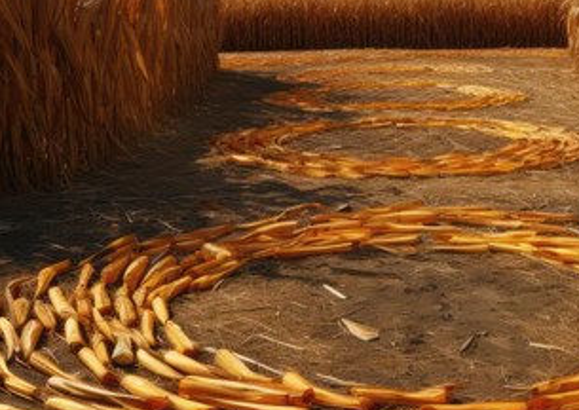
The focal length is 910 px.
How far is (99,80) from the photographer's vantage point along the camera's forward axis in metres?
5.00

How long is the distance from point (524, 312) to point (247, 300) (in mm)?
871

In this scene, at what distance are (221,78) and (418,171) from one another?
5.58 metres

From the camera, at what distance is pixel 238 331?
2.72 metres

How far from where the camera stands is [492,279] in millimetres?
3021

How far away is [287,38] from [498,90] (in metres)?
8.54

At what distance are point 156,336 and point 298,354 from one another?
432 mm

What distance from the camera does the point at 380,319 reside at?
2730mm

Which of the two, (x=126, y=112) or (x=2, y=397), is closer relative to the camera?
(x=2, y=397)

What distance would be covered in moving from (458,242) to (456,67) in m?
7.52

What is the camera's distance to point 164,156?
5485 millimetres

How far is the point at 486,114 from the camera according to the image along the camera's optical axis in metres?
6.83

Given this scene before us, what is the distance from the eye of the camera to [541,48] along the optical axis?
48.8 ft

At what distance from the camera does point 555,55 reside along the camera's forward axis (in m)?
12.4

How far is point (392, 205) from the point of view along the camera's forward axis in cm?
398

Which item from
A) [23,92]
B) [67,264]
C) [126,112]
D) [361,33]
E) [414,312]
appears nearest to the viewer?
[414,312]

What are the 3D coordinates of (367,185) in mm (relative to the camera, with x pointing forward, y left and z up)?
(4458, -382, 98)

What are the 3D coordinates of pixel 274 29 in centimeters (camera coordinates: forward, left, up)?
(1626, 27, 313)

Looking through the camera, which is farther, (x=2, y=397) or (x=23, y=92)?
(x=23, y=92)

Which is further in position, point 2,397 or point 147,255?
point 147,255

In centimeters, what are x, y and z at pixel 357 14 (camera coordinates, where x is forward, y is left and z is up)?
(1618, -122, 342)

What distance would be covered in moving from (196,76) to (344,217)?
482 centimetres

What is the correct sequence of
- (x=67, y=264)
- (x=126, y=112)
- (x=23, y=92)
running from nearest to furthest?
1. (x=67, y=264)
2. (x=23, y=92)
3. (x=126, y=112)
